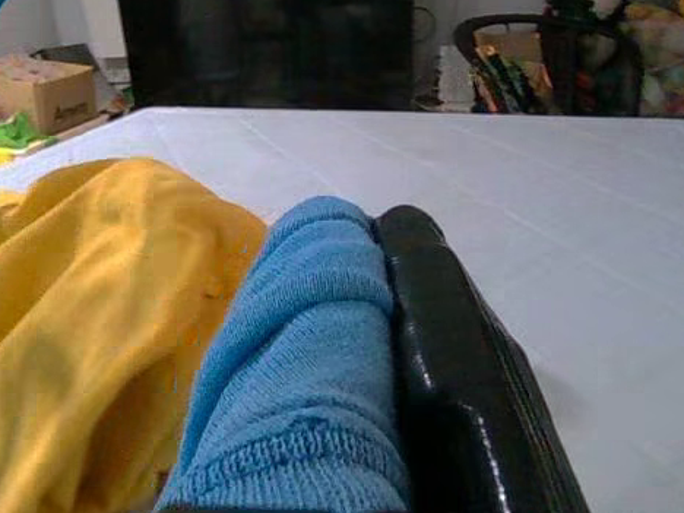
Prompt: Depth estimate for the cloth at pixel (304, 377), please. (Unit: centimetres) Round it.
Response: 6

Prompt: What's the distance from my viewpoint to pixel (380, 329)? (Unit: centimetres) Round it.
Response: 7

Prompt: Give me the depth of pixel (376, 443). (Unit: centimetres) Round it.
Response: 6

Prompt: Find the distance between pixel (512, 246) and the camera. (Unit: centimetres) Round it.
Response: 44

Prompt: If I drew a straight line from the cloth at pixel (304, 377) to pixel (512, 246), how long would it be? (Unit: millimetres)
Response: 394

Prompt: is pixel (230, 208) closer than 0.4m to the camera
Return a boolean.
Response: true

